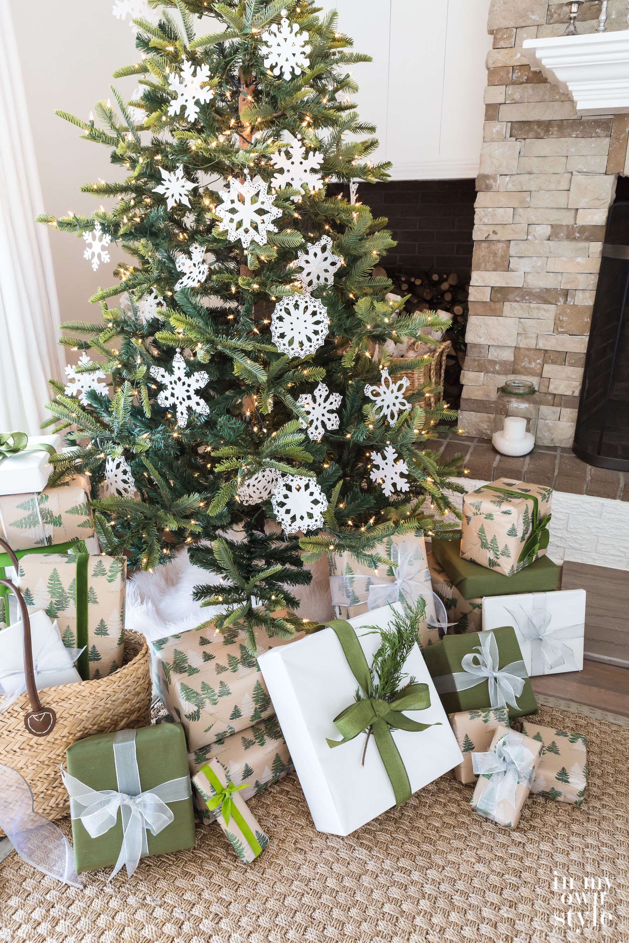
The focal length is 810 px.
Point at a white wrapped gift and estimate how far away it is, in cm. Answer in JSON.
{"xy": [311, 725], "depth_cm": 160.3}
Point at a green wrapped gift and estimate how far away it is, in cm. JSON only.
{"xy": [123, 780], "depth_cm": 153.6}
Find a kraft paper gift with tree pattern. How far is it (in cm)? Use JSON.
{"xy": [97, 607], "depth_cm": 173.6}
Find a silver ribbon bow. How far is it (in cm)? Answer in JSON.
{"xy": [127, 803], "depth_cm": 152.6}
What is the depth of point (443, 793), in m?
1.786
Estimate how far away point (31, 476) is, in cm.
186.1
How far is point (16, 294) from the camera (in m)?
2.474
